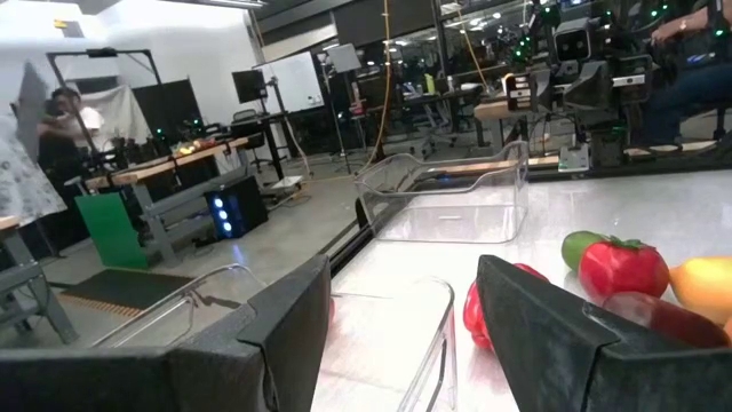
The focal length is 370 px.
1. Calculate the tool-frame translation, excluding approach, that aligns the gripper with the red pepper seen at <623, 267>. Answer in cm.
right 20.8; down 9.9
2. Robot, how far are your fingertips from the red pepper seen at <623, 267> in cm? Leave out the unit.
29.5
